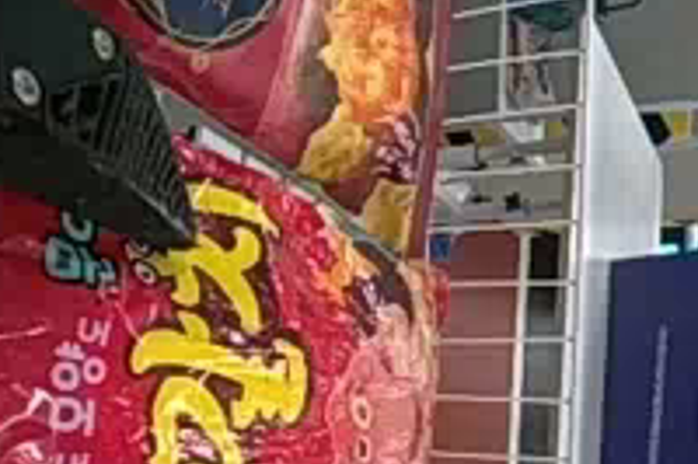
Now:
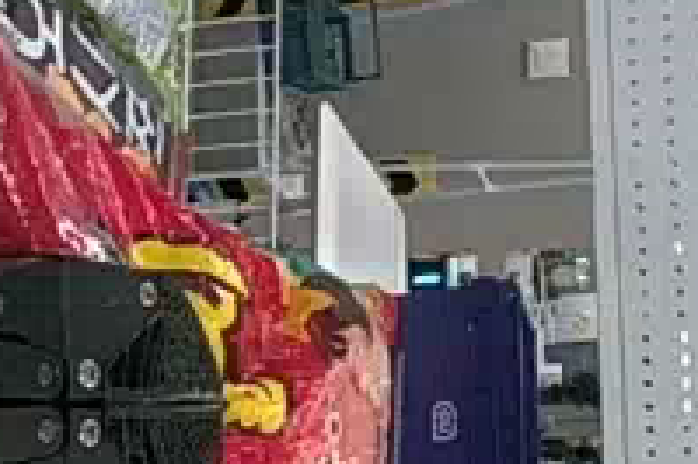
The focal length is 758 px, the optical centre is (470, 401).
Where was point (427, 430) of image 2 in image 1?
[695, 423]
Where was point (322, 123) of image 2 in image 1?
[585, 37]
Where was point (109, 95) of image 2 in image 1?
out of view
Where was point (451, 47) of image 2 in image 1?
out of view
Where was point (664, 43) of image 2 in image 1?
out of view
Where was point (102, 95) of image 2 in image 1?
out of view
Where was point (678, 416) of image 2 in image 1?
out of view
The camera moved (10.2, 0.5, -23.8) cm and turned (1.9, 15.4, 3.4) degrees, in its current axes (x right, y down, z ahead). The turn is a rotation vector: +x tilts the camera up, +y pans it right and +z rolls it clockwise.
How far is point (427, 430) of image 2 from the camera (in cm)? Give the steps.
Same point in image 1: (695, 423)
Lens distortion: small
Corrected for the turn = (695, 423) rotated by (-1.9, -15.4, -3.4) degrees = (487, 440)
Shift in x = 487 - 427 = 60 px
Pixels from centre = 487 - 470 = 17 px
Depth = (focal length × move right - pixels from centre × move ahead) / shift = (758 × 10.2 - 17 × (-23.8)) / 60 = (7731.6 - (-404.6)) / 60 = 8136.2 / 60 = 135.6 cm
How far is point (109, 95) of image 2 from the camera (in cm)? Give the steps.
Same point in image 1: out of view, so can't triangulate
Depth ≈ 46.8 cm
